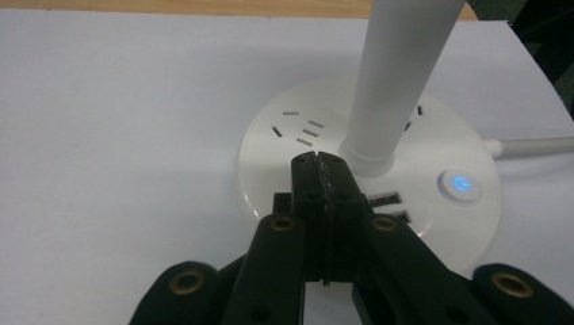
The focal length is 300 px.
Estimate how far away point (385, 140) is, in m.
0.113
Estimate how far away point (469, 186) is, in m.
0.124
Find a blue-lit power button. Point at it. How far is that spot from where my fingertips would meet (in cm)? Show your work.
Where the fingertips would meet: at (309, 179), depth ≈ 11.2 cm
Blue-lit power button: at (459, 186), depth ≈ 12.3 cm
Forward = object depth − fingertip depth = 12.3 − 11.2 = 1.1 cm
Right of the fingertips ≈ 6.4 cm
Down from the fingertips ≈ 0.4 cm
Distance = √(forward² + right² + down²) = √(1.1² + 6.4² + 0.4²) = 6.5 cm
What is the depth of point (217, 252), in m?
0.139
